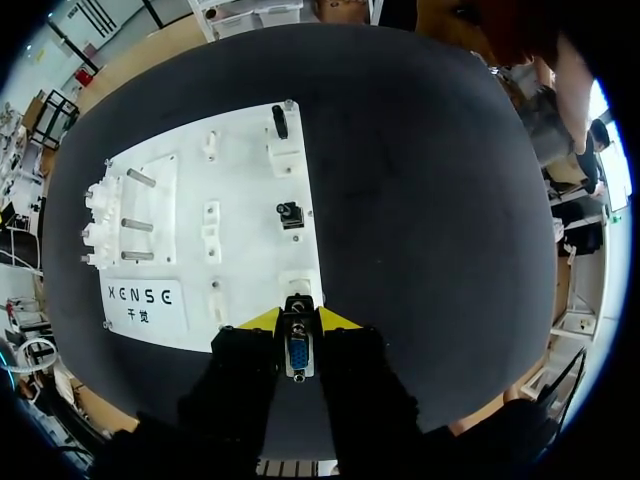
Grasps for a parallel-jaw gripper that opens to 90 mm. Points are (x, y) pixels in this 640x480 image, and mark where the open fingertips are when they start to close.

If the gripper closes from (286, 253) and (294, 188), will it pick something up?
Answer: Yes

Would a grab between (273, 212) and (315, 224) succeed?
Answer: Yes

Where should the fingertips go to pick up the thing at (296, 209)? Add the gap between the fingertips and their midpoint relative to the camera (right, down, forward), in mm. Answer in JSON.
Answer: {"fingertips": [[270, 225], [315, 213]], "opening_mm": 38, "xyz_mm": [-13, -12, 176]}

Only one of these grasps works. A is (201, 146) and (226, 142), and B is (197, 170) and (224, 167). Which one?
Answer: A

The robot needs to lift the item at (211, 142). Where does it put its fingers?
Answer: [[200, 149], [226, 145]]

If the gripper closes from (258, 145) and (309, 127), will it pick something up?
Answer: Yes

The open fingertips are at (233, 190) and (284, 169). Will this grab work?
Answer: No

